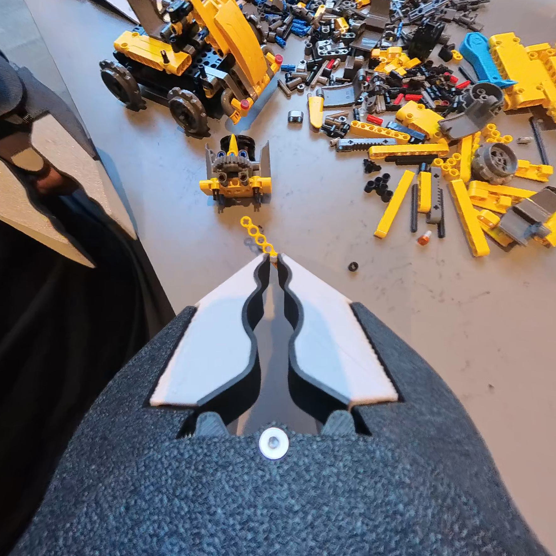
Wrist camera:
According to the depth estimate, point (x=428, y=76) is 0.26 m from the camera.
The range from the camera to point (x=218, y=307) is 0.09 m.
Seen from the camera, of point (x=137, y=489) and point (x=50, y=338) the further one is point (x=50, y=338).
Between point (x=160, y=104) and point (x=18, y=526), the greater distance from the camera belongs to point (x=160, y=104).
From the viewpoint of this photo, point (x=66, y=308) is 0.20 m away.
